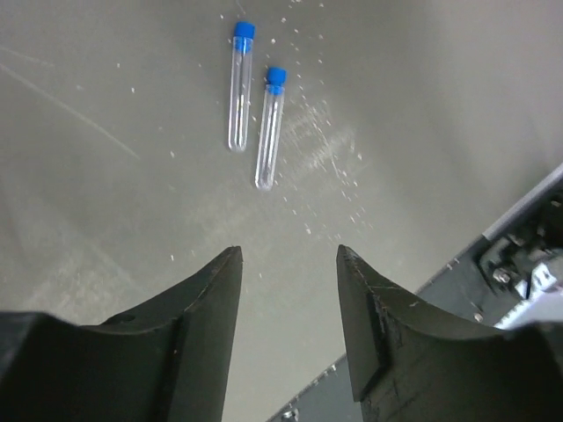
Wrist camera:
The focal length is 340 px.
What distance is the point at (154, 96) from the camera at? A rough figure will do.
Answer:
230mm
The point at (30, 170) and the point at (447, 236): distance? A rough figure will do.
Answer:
353mm
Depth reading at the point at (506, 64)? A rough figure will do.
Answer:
309mm
